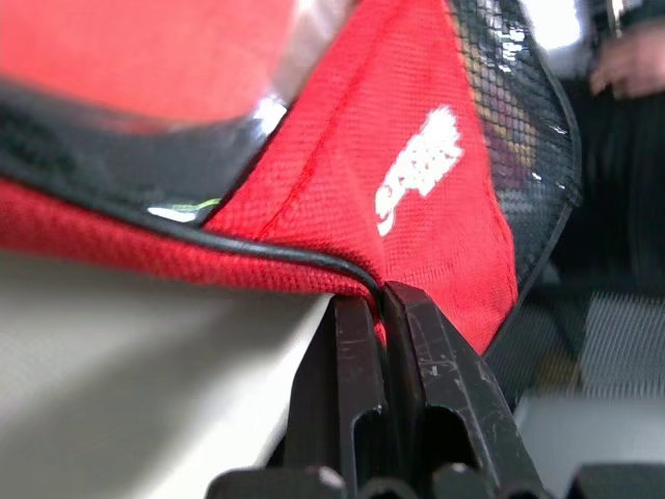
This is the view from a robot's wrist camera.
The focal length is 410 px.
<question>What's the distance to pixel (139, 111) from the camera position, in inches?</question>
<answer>Approximately 3.2 inches.</answer>
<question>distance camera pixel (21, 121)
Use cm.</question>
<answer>Pixel (21, 121) sits about 7.2 centimetres away.</answer>
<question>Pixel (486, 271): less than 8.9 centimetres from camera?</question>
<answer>no</answer>
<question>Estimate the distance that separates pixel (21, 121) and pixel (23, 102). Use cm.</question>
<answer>Roughly 0.3 centimetres in a straight line.</answer>
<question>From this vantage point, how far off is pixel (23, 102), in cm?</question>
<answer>I'd say 7.2 centimetres.</answer>
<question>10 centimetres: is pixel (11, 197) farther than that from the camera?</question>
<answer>no</answer>
